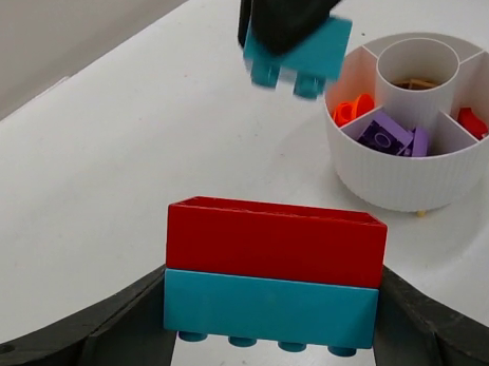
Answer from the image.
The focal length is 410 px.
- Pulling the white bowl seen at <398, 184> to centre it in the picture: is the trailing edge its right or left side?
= right
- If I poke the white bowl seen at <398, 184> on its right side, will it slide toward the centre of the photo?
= yes
